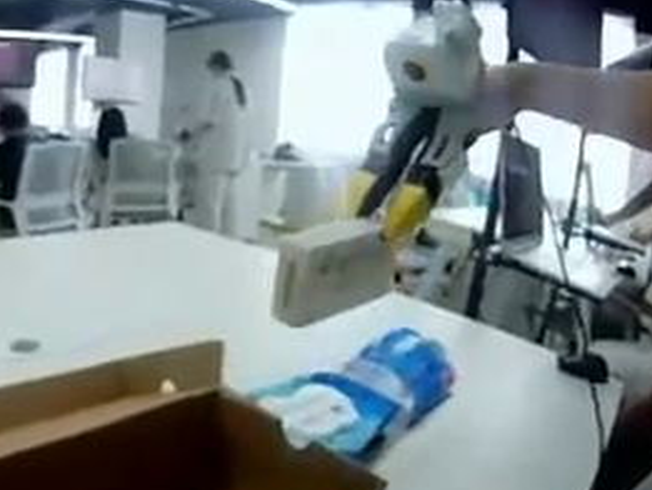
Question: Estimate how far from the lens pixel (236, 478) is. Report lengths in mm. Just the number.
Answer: 372

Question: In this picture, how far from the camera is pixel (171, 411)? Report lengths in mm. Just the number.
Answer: 341

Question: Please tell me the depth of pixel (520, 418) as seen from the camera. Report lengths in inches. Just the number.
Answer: 23.7

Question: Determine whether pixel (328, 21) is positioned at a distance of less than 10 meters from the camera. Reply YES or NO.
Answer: YES

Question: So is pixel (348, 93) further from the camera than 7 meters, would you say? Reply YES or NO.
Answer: NO

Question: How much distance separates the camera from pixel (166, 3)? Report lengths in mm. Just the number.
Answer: 5739

